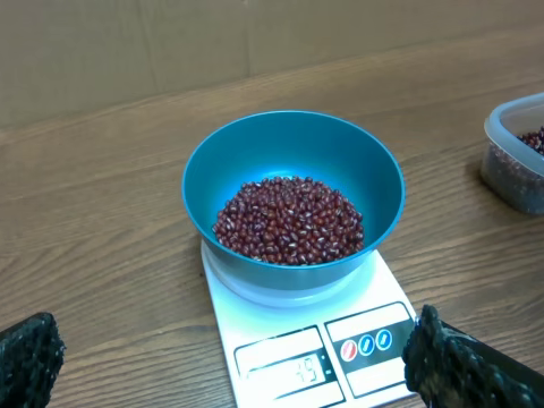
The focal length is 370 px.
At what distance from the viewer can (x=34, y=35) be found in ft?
1.478

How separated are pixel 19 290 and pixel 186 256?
161mm

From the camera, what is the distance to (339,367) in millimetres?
274

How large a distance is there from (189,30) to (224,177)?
292 millimetres

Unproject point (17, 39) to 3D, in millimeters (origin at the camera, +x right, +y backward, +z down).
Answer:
(-329, -446, -213)

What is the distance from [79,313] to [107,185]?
0.165 meters

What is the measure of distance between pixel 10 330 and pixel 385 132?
1.576 feet

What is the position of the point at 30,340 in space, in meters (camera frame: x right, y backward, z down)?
(-0.055, -0.078, 0.031)

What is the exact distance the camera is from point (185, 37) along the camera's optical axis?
0.522 m

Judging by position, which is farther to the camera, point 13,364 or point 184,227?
point 184,227

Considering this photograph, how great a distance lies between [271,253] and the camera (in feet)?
0.967

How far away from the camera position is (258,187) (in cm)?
35.4

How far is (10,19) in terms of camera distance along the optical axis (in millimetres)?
430

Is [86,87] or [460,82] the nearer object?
[86,87]

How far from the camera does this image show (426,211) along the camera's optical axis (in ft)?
1.317

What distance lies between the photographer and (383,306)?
303 mm

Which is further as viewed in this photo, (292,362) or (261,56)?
(261,56)

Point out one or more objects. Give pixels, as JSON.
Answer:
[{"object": "clear tub", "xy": [518, 186]}]
